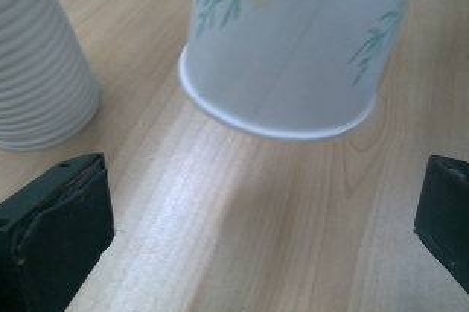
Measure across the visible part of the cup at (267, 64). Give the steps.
True size: about 6.4 cm
Edges: (178, 64), (384, 64)
Apparent size = 384 - 178 = 206 px
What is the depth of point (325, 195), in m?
0.181
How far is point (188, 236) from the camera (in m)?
0.167
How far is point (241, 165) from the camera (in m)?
0.189
